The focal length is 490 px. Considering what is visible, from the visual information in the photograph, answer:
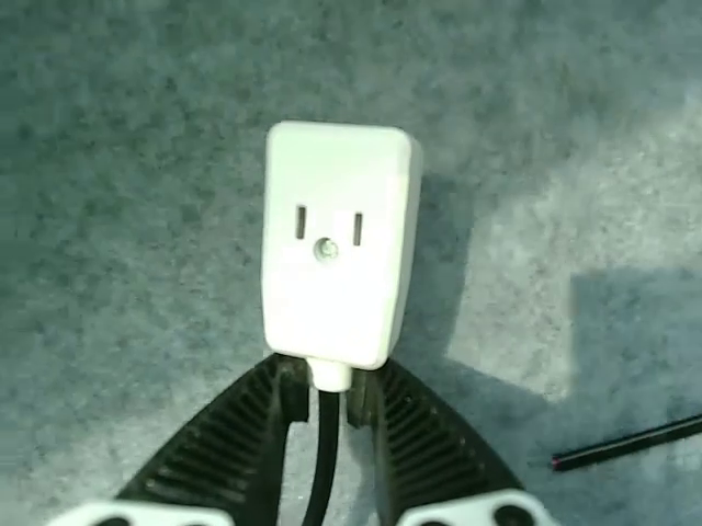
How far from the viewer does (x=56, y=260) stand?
144 millimetres

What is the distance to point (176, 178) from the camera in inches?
5.49

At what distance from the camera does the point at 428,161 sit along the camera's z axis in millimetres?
136

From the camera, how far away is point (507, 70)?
5.19 inches

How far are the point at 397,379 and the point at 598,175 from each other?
8.0 cm

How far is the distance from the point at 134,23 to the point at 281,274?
0.085 m

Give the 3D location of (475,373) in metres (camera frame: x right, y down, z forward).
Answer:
(0.033, 0.032, 0.145)

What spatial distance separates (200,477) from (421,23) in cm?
11.8

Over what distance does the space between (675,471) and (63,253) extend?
0.631 ft

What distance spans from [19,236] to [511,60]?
0.147m

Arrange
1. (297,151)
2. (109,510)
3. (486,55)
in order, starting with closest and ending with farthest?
1. (109,510)
2. (297,151)
3. (486,55)

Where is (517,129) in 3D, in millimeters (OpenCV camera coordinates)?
(42, -36, 134)

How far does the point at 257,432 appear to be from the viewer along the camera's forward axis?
0.093 m

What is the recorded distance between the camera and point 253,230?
0.462 ft

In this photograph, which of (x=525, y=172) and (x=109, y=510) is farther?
(x=525, y=172)

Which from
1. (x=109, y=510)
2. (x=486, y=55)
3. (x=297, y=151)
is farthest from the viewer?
(x=486, y=55)

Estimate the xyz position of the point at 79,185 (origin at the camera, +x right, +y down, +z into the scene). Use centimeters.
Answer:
(-8.0, -2.2, 14.1)

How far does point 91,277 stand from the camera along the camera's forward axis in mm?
144

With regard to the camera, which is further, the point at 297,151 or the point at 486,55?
the point at 486,55

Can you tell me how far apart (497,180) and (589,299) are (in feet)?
0.141

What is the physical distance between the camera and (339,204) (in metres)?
0.101

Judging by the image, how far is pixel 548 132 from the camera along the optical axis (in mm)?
134
